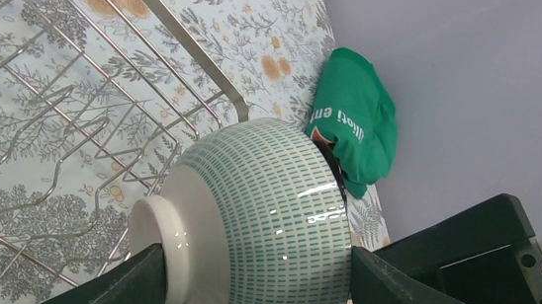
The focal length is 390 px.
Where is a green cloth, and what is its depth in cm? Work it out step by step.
Location: (353, 107)
Opposite edges: (321, 74), (389, 169)
Apparent size = √((389 - 321)² + (169 - 74)²) = 117 px
Real size ≈ 20.0 cm
Distance from the camera = focal length · real size / apparent size = 390 · 20.0 / 117 = 66.7 cm
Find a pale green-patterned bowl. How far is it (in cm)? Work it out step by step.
Location: (247, 220)
Opposite edges: (166, 298), (341, 194)
Apparent size = √((341 - 166)² + (298 - 194)²) = 204 px
Real size ≈ 7.5 cm
Distance from the camera = focal length · real size / apparent size = 390 · 7.5 / 204 = 14.3 cm
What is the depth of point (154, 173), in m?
0.395
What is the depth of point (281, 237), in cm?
13.3
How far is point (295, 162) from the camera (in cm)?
14.3
